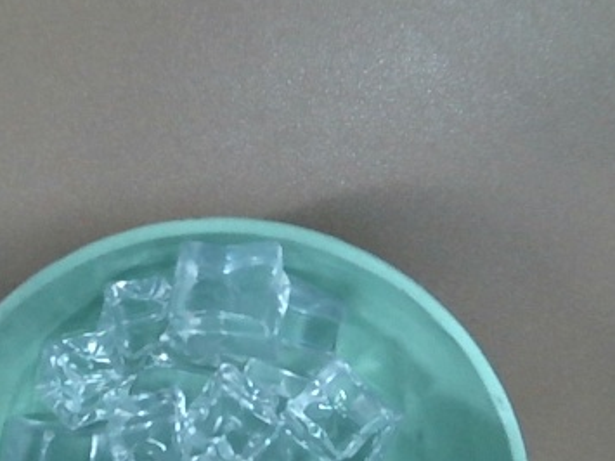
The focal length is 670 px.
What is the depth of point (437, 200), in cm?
18.9
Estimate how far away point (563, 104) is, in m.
0.185
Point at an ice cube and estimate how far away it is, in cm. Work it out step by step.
Position in the image: (80, 370)
Edge pixels: (38, 392), (122, 364)
Size in the image = sqrt((122 - 38)^2 + (392 - 364)^2) = 89 px
Actual size ≈ 2.1 cm
Depth = focal length * actual size / size in the image = 670 * 2.1 / 89 = 15.8 cm
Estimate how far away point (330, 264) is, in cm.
14.9
